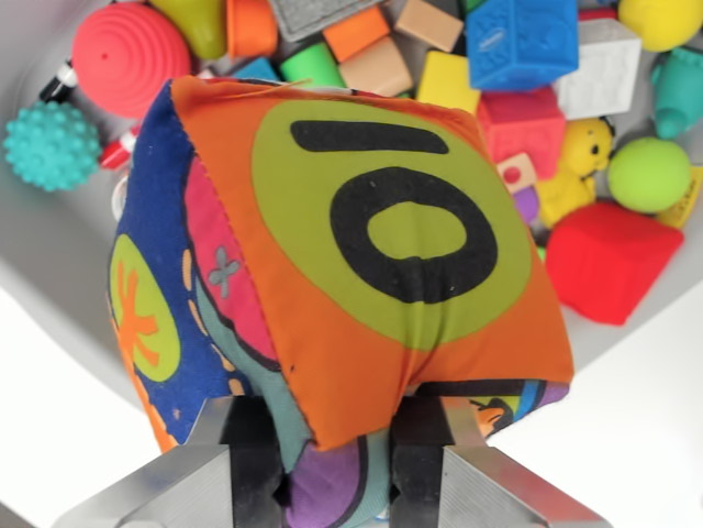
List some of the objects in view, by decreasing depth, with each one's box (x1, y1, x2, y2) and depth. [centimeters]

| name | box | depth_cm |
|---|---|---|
| yellow bear toy | [536, 118, 614, 229] | 44.3 |
| lime green ball | [609, 138, 692, 213] | 43.9 |
| red toy block | [546, 202, 683, 326] | 43.4 |
| wooden block | [323, 7, 390, 62] | 43.3 |
| wooden block | [496, 153, 537, 195] | 43.1 |
| teal spiky ball | [3, 101, 101, 191] | 42.7 |
| wooden block | [339, 36, 412, 97] | 42.6 |
| yellow toy block | [416, 51, 481, 114] | 42.4 |
| white toy block | [554, 19, 641, 120] | 41.4 |
| red toy block | [477, 87, 566, 180] | 41.2 |
| wooden block | [395, 0, 464, 52] | 41.1 |
| blue toy block | [232, 57, 281, 81] | 40.8 |
| red ridged ball | [72, 2, 191, 119] | 39.0 |
| blue toy block | [467, 0, 579, 91] | 37.2 |

